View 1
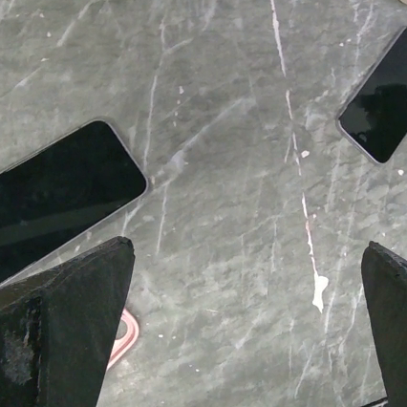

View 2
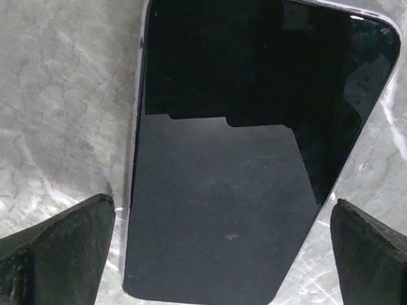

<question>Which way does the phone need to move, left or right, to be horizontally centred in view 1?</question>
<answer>Right</answer>
